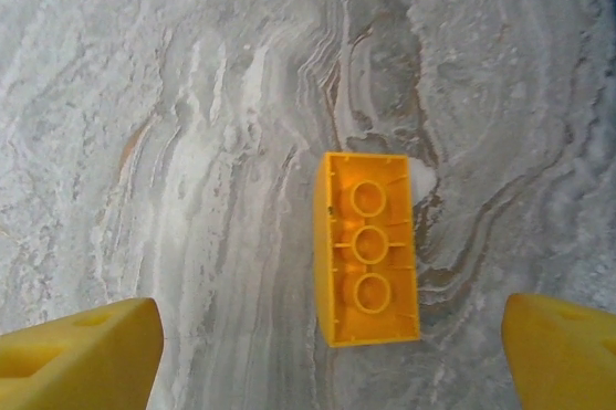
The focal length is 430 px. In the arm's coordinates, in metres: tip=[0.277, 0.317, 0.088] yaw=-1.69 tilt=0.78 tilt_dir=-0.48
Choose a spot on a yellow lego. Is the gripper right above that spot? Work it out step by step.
Yellow lego: at (365, 270)
Going straight down, the gripper lands at: (271, 302)
Gap right in the image ≈ 0.030 m
Gap up in the image ≈ 0.011 m
Image right, in the arm's axes = (cos(yaw), sin(yaw)) = (cos(-1.69), sin(-1.69)) = (-0.119, -0.993)
Image up, in the arm's axes = (-sin(yaw), cos(yaw)) = (0.993, -0.119)
Move = gap right × image right + gap up × image up = 0.030 × (-0.119, -0.993) + 0.011 × (0.993, -0.119) = (0.007, -0.031) m
Target = tip + move = (0.277, 0.317) + (0.007, -0.031) = (0.284, 0.286) m
Distance to move = √(0.007² + (-0.031)²) = 0.032 m
Lined up (within 0.02 m)? 0.032 ≥ 0.02, so no
